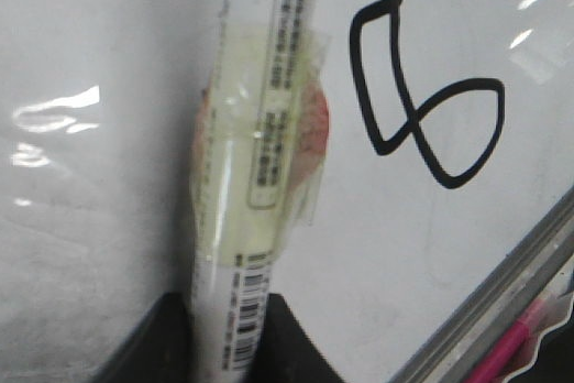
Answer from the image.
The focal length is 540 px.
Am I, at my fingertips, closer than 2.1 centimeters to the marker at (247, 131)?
No.

